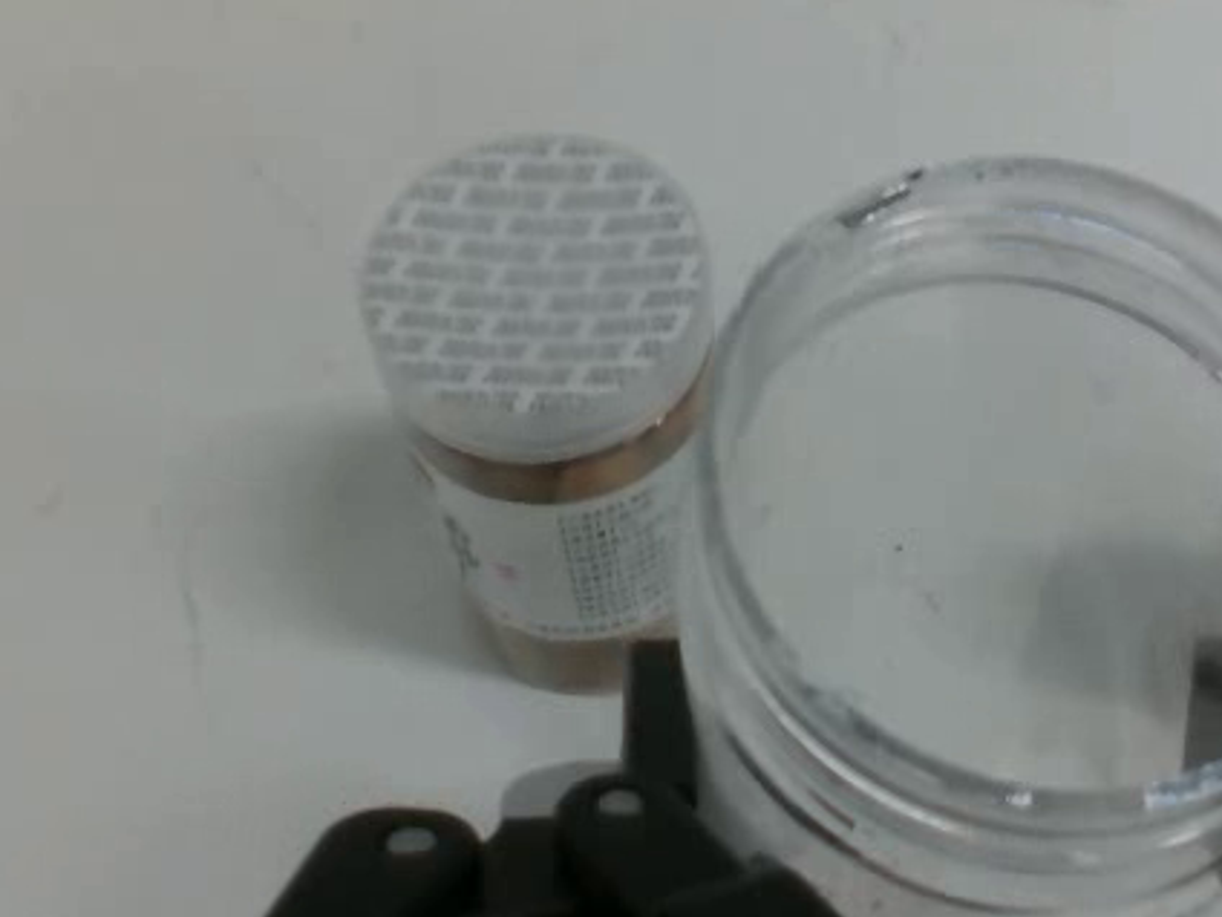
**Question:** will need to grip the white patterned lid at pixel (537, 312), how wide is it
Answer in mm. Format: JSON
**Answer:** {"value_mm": 62}

